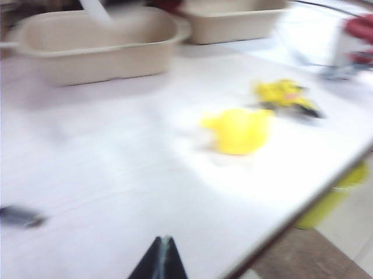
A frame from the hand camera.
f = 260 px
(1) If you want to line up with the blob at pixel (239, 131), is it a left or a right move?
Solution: Hmm, right.
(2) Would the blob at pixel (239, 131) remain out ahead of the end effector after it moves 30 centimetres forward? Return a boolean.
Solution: false
